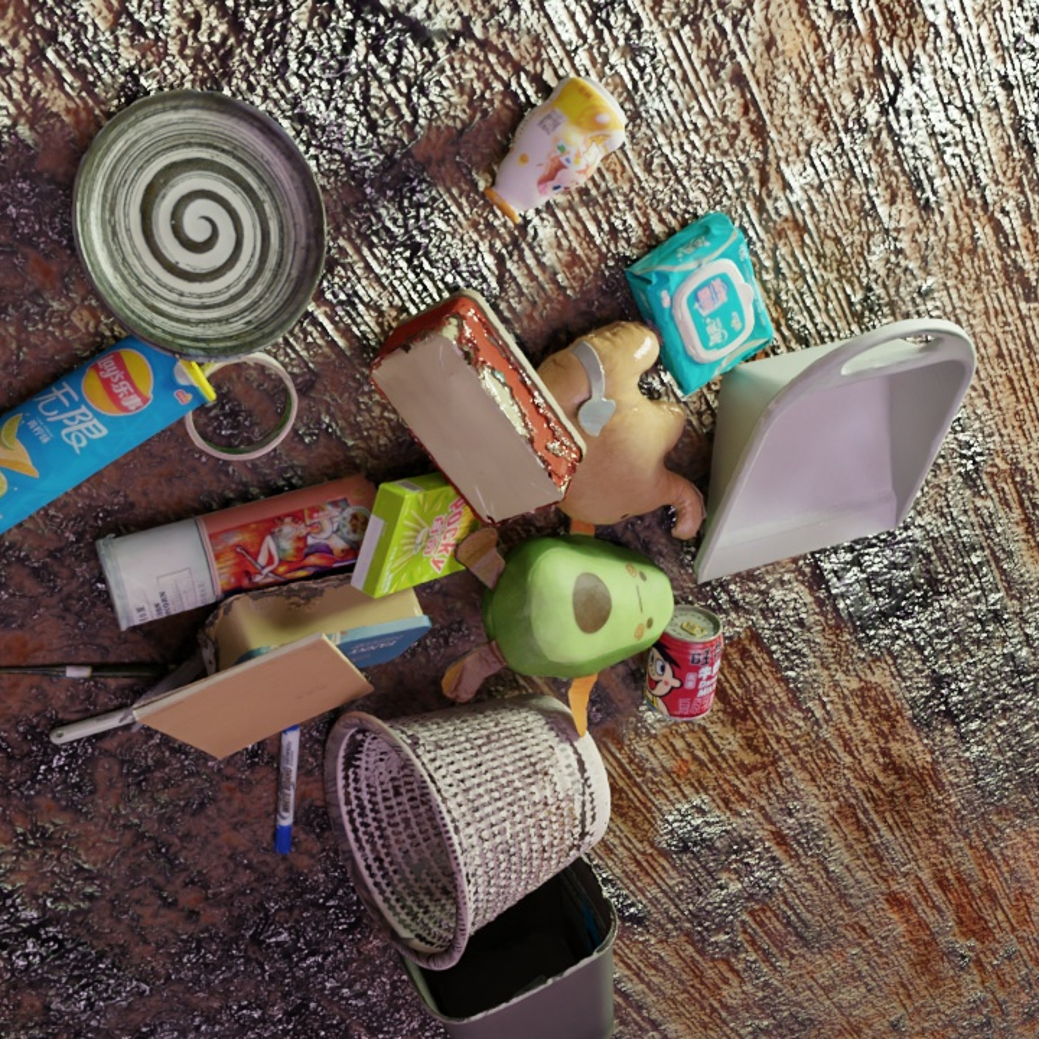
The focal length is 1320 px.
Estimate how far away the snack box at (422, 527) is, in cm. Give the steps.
Endpoints: (367, 525), (478, 525)
Actual span ≈ 8.7 cm
Apparent span = 478 − 367 = 111 px
Depth = focal length × actual span ÷ apparent span = 1320 × 8.7 ÷ 111 = 103.5 cm
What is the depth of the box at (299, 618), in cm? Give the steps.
Endpoints: (198, 634), (431, 627)
Actual span ≈ 18.5 cm
Apparent span = √((431 − 198)² + (634 − 627)²) = 233 px
Depth = focal length × actual span ÷ apparent span = 1320 × 18.5 ÷ 233 = 104.8 cm
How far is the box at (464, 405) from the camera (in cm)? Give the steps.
Endpoints: (415, 316), (550, 505)
Actual span ≈ 17.4 cm
Apparent span = √((550 − 415)² + (505 − 316)²) = 232 px
Depth = focal length × actual span ÷ apparent span = 1320 × 17.4 ÷ 232 = 99.0 cm
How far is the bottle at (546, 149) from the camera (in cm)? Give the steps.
Endpoints: (496, 207), (609, 94)
Actual span ≈ 11.5 cm
Apparent span = √((609 − 496)² + (207 − 94)²) = 160 px
Depth = focal length × actual span ÷ apparent span = 1320 × 11.5 ÷ 160 = 94.9 cm
